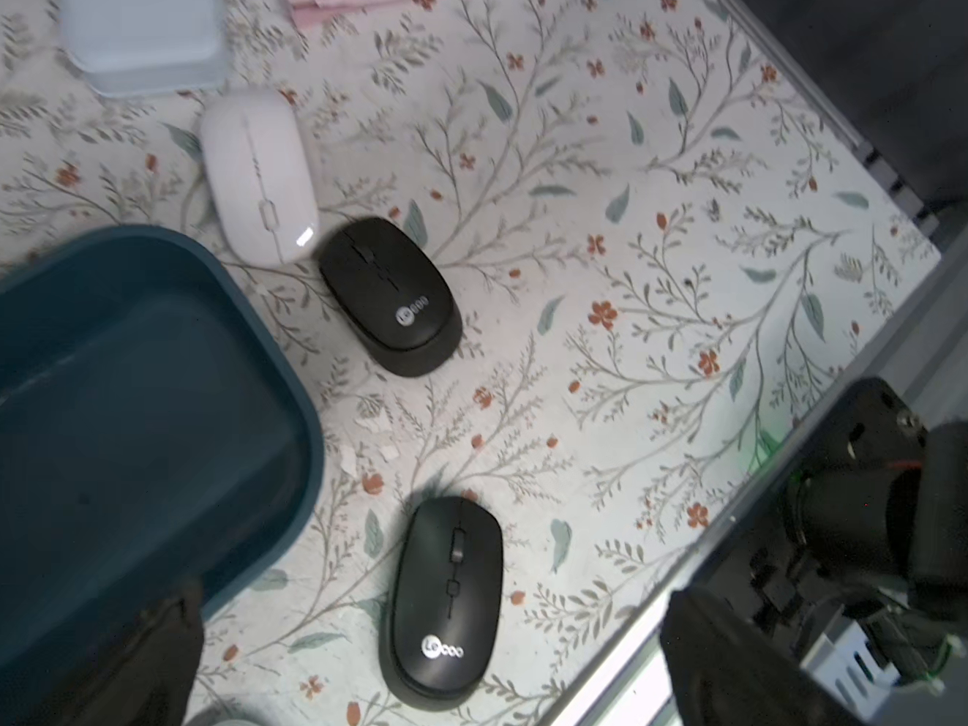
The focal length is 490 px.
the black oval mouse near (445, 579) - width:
2.2 inches.
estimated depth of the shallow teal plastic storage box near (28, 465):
10.1 inches.
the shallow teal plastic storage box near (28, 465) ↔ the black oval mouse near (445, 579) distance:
8.8 inches.
